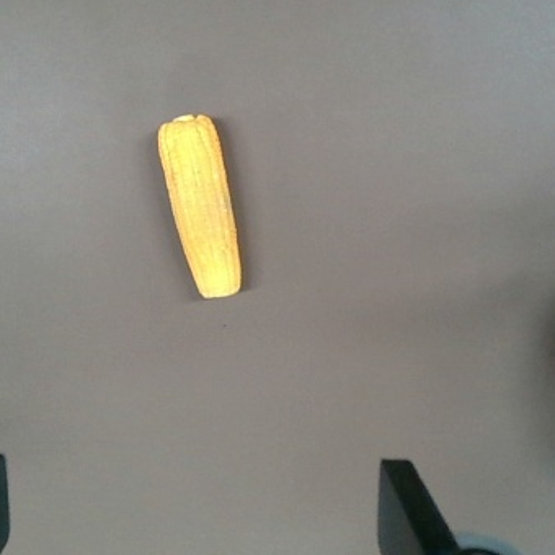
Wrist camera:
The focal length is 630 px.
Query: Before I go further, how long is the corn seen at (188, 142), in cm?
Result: Roughly 15.5 cm.
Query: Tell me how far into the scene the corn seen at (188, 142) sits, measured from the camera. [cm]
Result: Roughly 51.3 cm.
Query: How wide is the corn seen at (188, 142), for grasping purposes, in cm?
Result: Roughly 4.7 cm.
